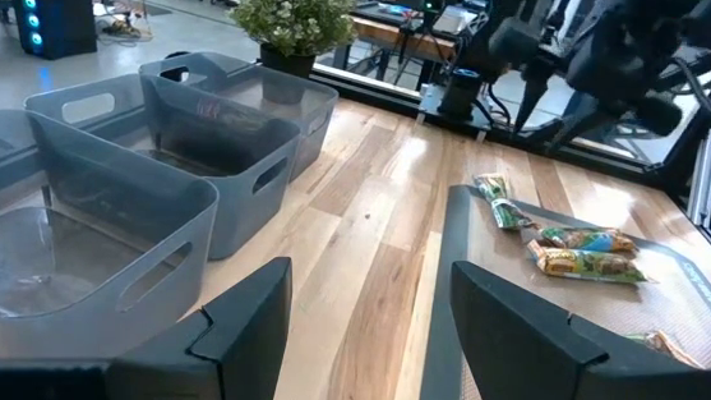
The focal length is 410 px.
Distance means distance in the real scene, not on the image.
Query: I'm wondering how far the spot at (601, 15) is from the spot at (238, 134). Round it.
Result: 0.36m
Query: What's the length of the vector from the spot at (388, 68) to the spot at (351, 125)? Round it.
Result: 1.30m
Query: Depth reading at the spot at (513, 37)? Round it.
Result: 0.40m
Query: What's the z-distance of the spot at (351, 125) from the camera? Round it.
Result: 0.64m
